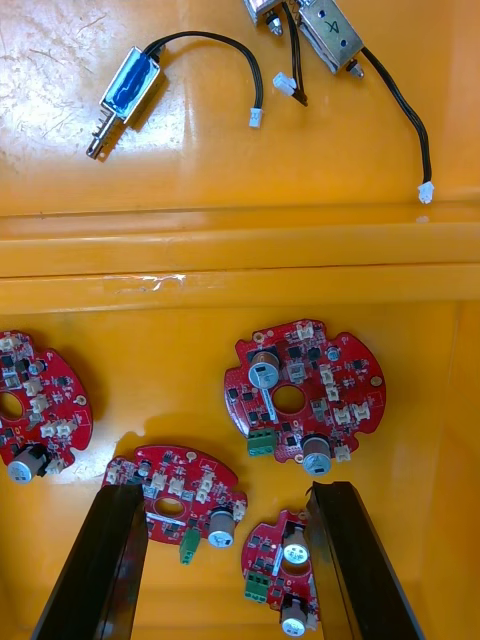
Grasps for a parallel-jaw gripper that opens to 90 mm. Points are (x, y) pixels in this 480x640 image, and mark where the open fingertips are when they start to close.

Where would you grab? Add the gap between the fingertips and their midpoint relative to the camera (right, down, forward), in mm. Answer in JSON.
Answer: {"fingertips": [[89, 85], [153, 136]], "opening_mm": 37, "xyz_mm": [-52, -97, 189]}

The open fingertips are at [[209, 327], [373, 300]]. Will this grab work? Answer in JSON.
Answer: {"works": false, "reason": "slips"}

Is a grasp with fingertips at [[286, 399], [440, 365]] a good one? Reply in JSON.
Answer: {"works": false, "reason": "slips"}

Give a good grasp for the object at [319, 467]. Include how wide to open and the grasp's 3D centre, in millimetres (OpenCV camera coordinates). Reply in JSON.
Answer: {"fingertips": [[226, 381], [381, 341]], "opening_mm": 90, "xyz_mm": [41, 29, 223]}

